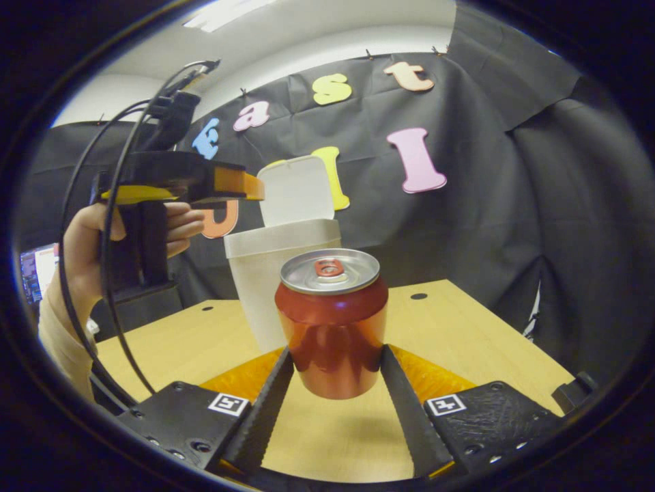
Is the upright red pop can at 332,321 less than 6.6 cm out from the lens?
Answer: No
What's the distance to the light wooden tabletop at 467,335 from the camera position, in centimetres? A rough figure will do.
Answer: 33 cm
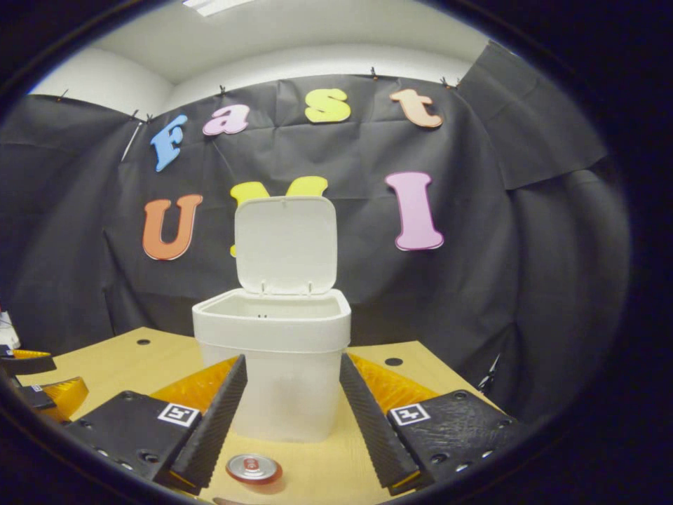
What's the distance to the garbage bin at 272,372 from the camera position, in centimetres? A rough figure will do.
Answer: 22 cm
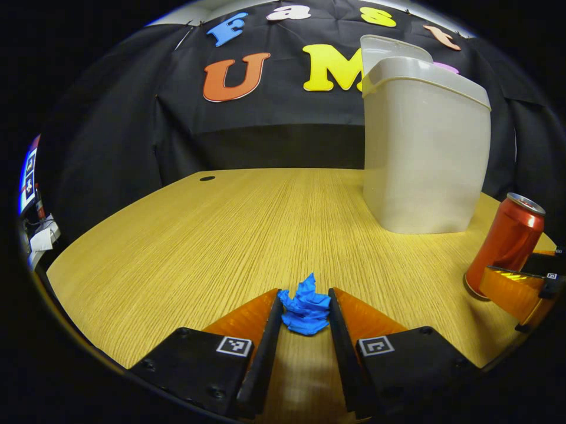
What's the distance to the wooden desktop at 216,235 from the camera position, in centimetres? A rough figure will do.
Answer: 25 cm
